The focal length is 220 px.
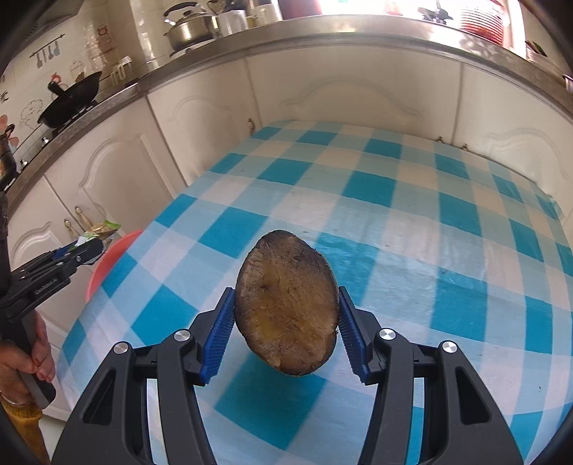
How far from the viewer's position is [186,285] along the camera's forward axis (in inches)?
7.09

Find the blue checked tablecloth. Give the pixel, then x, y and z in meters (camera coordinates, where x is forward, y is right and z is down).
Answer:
(412, 222), at (0.192, 0.122, -0.015)

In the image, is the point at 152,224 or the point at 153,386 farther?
the point at 152,224

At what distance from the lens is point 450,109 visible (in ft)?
0.817

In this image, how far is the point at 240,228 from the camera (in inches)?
8.63

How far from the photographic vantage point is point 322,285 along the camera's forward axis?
10.9cm

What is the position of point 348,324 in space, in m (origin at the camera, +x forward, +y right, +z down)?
(0.090, 0.027, 0.039)

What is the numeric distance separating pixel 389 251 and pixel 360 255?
2.6cm

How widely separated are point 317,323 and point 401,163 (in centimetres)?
25.8

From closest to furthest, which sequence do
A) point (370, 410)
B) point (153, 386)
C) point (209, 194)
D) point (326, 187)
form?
point (370, 410)
point (153, 386)
point (326, 187)
point (209, 194)

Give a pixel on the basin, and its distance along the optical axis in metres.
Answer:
(107,261), 0.348 metres

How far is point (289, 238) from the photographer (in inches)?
4.99

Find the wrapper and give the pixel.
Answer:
[102, 229]

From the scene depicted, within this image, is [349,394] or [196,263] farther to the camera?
[196,263]

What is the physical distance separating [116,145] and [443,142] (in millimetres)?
834

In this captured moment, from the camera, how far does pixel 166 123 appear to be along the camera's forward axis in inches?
22.37

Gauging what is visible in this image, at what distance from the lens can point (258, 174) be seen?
283mm

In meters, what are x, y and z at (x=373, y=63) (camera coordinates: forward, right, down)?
(0.258, 0.140, -0.286)

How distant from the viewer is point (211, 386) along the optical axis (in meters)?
0.120

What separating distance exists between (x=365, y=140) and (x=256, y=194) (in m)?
0.204
